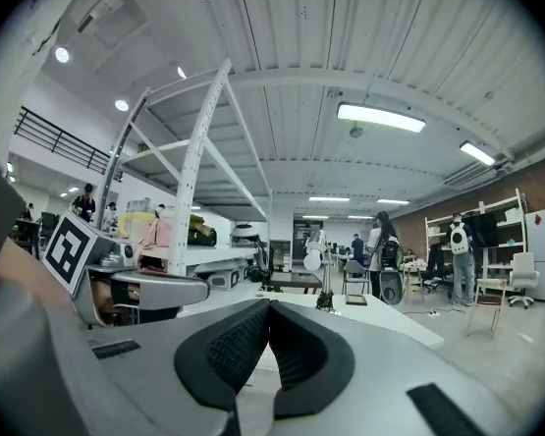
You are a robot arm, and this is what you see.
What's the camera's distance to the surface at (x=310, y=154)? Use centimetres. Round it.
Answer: Looks like 282 cm.
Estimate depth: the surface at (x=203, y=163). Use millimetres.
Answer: Its depth is about 685 mm.
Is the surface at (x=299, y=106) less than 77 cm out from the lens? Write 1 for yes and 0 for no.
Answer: 0
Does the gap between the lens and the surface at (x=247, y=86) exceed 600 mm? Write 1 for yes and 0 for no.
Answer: 1
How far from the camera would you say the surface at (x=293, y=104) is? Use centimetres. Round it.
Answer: 171 cm or so.
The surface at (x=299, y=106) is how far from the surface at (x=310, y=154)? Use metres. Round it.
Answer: Looks like 1.19 m.
